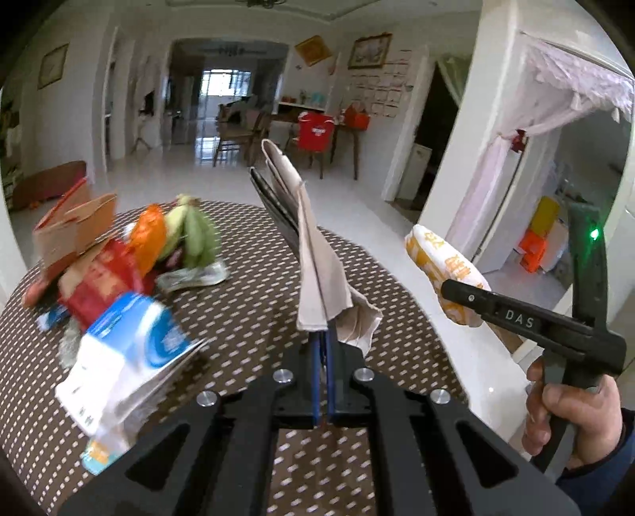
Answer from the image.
Let me know the depth of point (x=416, y=133). Reply in plain English.
Point (x=416, y=133) is at a depth of 2.25 meters.
How far off is point (x=513, y=226) from whoever took this picture? Reply in plain English.
The camera depth at point (x=513, y=226) is 1.58 meters.
Tell me the distance between point (x=513, y=226) and point (x=488, y=194). Reply in plain English.
Going straight from point (x=513, y=226) to point (x=488, y=194) covers 0.68 meters.
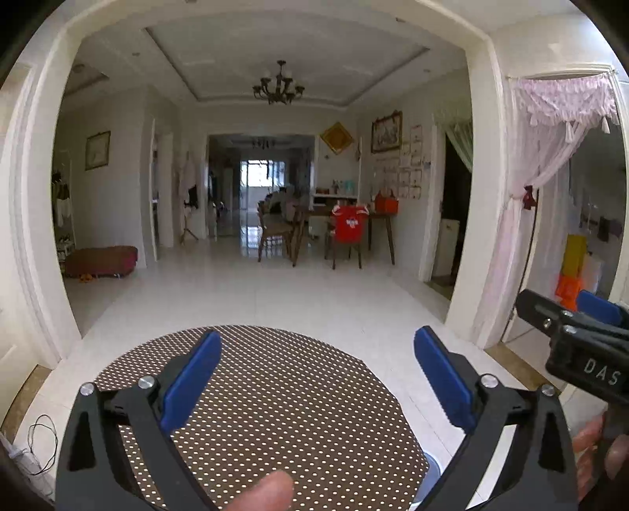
Let me know the depth of point (x=283, y=295). Reply in plain English.
Point (x=283, y=295) is at a depth of 2.28 meters.
How far off is point (x=431, y=230) from whoever took this picture? Reply in plain English.
The camera depth at point (x=431, y=230) is 2.56 meters.
Tell me the distance between point (x=261, y=342) and point (x=431, y=230). Reply in plain English.
Going straight from point (x=261, y=342) to point (x=431, y=230) covers 2.57 meters.
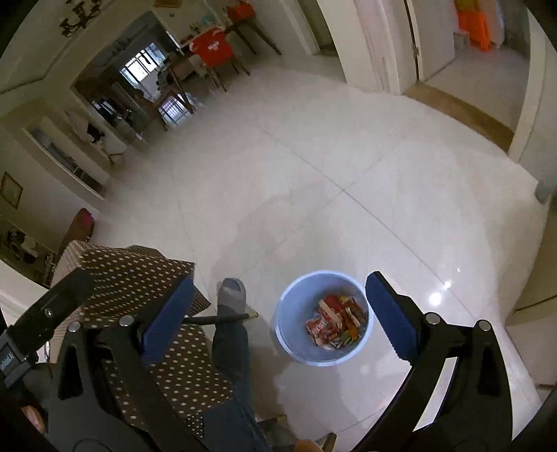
Let me know the depth of point (x=271, y=74). Reply in plain English.
Point (x=271, y=74) is at a depth of 1.98 meters.
How far off is point (x=179, y=313) from whoever took this picture? Reply in plain English.
The camera depth at point (x=179, y=313) is 0.08 meters.
Tell me the distance between point (x=271, y=74) and point (x=336, y=98). Reply in plain English.
Going straight from point (x=271, y=74) to point (x=336, y=98) covers 1.12 meters.
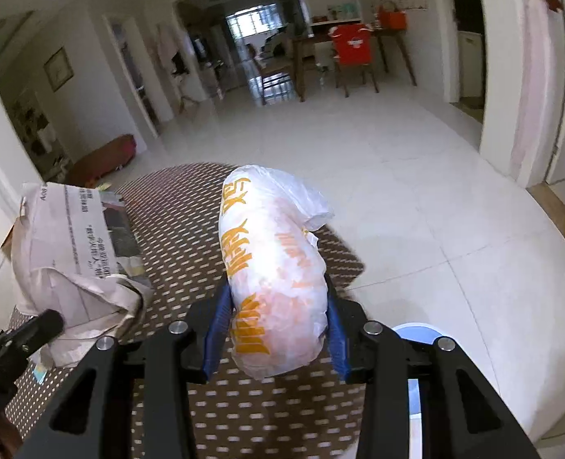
Let me know the depth of point (x=202, y=97). Reply in plain English.
Point (x=202, y=97) is at a depth of 3.69 meters.
How far off is point (x=117, y=177) from whoever took this picture? Reply in plain English.
The camera depth at point (x=117, y=177) is 2.43 meters.
Tell me the distance between point (x=108, y=93) and point (x=182, y=33). Reply in plain English.
Going straight from point (x=108, y=93) to point (x=182, y=33) covers 1.75 meters.
